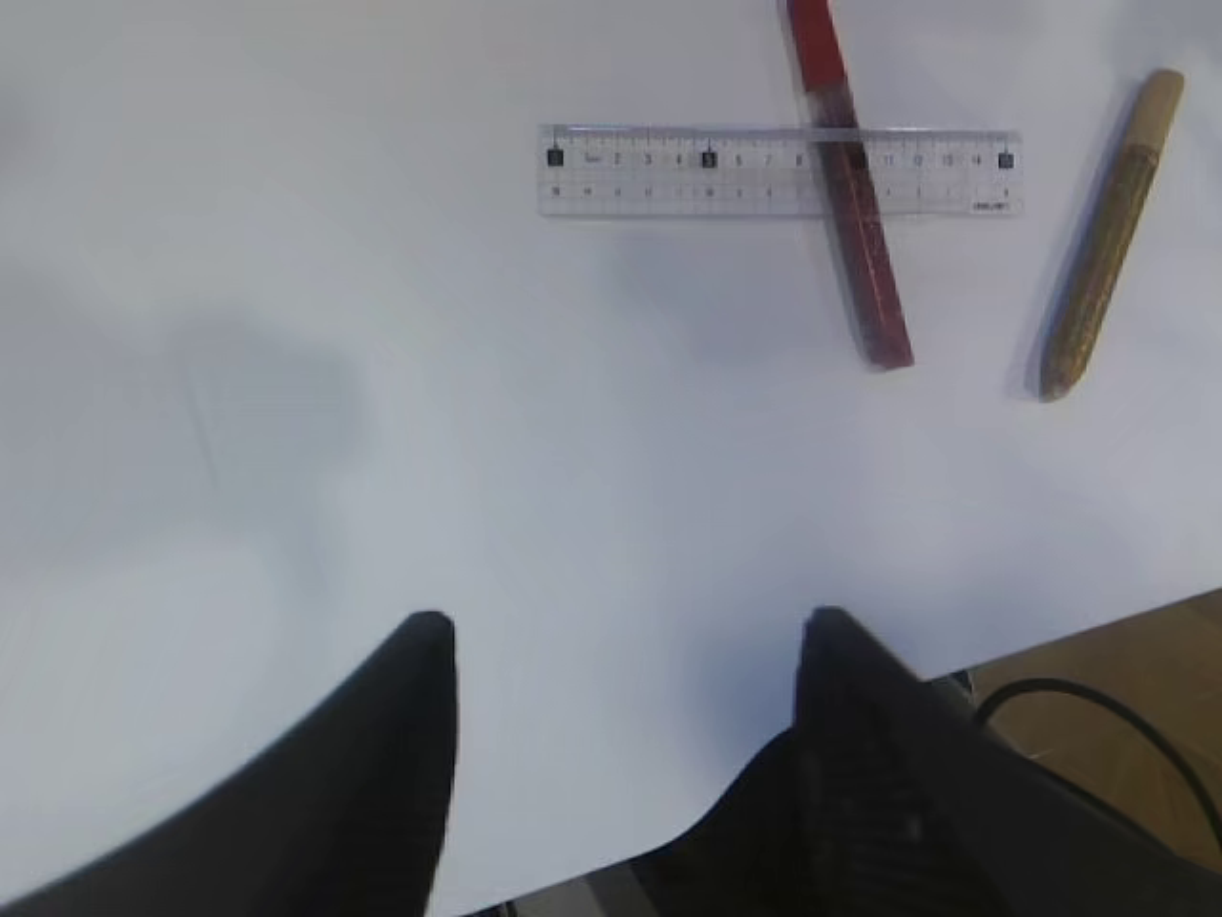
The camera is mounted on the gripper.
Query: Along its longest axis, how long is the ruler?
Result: I'd guess 6.4 inches.
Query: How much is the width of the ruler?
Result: I'd say 1.2 inches.
